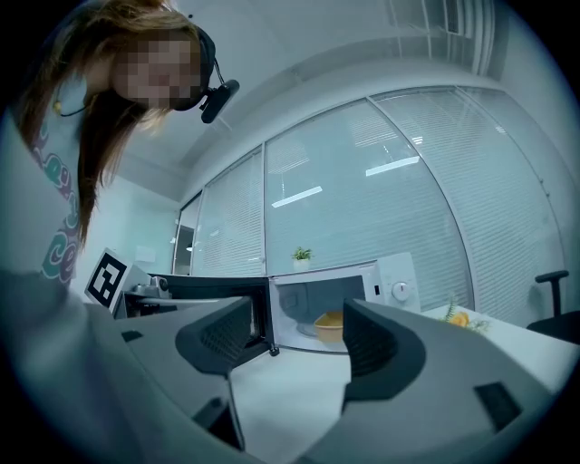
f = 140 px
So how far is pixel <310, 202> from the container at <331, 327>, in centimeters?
66.4
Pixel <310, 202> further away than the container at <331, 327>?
Yes.
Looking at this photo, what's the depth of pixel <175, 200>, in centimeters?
203.9
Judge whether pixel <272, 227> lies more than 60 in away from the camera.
No.
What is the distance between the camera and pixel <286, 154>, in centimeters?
103.8
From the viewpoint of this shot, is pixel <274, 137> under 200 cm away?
Yes.
